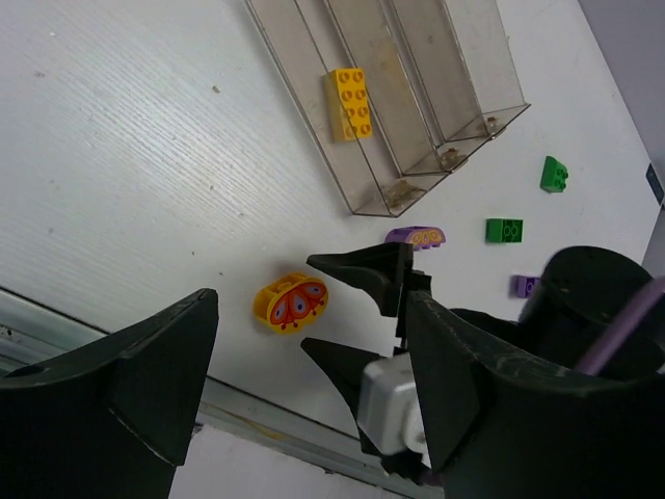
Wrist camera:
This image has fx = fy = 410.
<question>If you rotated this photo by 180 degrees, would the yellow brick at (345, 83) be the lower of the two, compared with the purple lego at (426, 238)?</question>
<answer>Yes</answer>
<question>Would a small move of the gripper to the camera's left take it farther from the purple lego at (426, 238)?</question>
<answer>Yes</answer>
